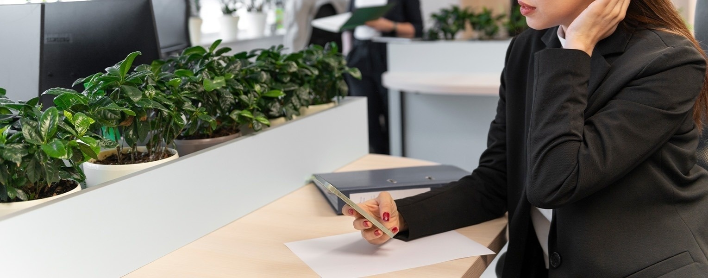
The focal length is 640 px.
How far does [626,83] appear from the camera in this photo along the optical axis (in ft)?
3.58

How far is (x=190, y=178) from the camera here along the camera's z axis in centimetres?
122

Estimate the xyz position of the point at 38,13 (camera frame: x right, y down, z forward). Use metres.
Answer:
(-0.62, -0.25, 1.26)

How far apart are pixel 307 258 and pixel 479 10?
5.26 meters

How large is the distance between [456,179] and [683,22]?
59 centimetres

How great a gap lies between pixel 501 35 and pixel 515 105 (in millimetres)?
2517

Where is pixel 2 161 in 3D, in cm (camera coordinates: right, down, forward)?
(-49, 3, 89)

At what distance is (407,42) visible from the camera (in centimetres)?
353

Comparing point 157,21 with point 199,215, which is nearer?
point 199,215

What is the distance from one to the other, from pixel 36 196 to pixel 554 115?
854mm

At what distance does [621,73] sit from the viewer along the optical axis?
3.64 feet

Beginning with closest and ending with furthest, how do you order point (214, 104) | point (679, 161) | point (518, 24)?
point (679, 161) < point (214, 104) < point (518, 24)

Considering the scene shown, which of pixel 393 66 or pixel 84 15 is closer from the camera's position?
pixel 84 15

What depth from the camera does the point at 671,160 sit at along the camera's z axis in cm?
111

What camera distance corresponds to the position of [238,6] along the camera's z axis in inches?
196

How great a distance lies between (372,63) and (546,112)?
296 cm

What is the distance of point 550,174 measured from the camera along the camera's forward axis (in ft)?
3.59

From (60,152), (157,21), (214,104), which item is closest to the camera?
(60,152)

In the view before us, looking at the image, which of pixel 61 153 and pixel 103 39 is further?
pixel 103 39

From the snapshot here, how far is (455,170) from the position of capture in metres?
1.65

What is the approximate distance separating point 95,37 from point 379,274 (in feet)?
2.63

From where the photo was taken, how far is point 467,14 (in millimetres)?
3682

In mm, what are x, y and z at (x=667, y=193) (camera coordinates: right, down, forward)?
(542, 94, 1100)
